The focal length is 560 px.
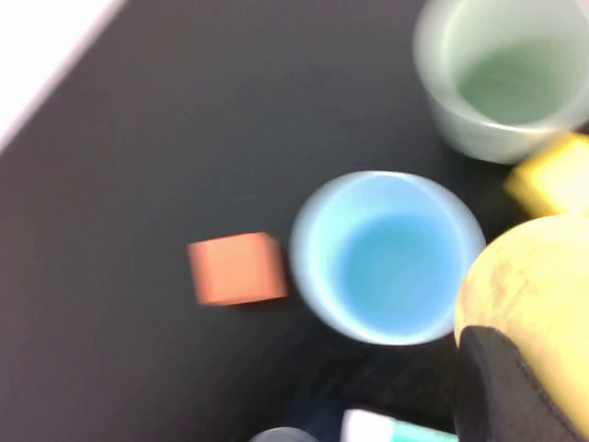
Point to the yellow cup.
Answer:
[535, 276]

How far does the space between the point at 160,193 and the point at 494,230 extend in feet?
0.713

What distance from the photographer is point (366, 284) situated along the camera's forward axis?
335mm

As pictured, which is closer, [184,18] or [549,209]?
[549,209]

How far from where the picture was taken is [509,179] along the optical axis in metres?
0.336

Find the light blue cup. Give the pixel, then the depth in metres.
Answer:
(386,259), 0.336 metres

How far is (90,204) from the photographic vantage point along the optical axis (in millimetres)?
393

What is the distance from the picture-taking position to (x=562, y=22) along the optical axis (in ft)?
0.906

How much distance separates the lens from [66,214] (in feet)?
1.297

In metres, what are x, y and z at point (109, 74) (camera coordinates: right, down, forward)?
(-0.137, -0.112, 0.413)

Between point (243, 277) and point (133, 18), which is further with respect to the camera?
point (133, 18)

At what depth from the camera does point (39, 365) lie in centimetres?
37.7

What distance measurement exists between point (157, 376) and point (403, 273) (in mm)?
168

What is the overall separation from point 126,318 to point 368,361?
0.525 feet

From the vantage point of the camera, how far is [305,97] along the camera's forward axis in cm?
37.6

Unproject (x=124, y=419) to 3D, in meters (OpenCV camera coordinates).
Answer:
(-0.109, 0.122, 0.356)

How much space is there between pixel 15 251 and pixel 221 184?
15.6 centimetres

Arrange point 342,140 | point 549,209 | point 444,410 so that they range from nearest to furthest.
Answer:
point 444,410
point 549,209
point 342,140

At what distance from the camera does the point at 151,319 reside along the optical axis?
0.366 metres
